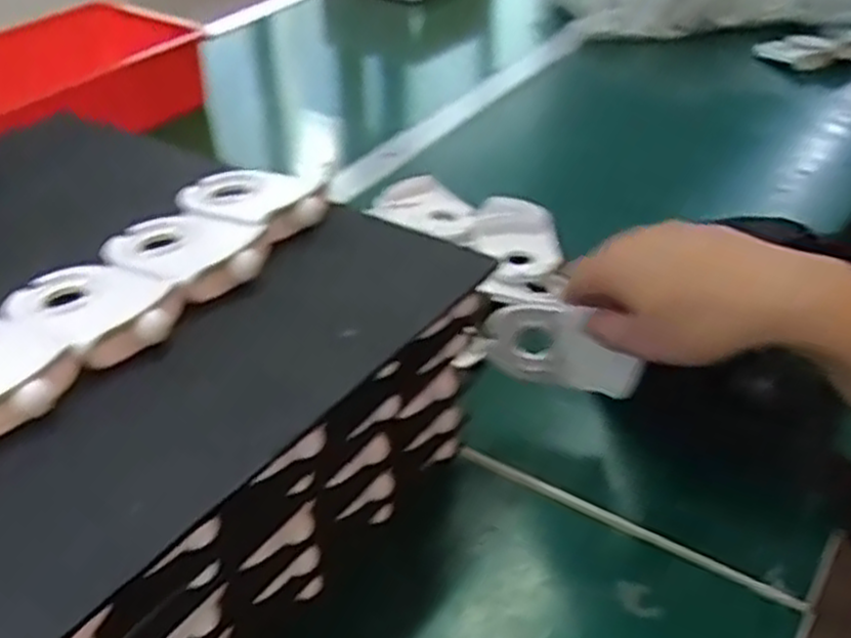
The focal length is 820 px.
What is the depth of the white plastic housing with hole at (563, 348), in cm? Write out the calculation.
Endpoints: (483, 329), (645, 363)
Actual size ≈ 9.5 cm
Size in the image = √((645 − 483)² + (363 − 329)²) = 166 px
Depth = focal length × actual size ÷ size in the image = 820 × 9.5 ÷ 166 = 46.9 cm
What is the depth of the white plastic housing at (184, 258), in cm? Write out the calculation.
Endpoints: (106, 241), (261, 270)
Actual size ≈ 8.0 cm
Size in the image = √((261 − 106)² + (270 − 241)²) = 158 px
Depth = focal length × actual size ÷ size in the image = 820 × 8.0 ÷ 158 = 41.5 cm
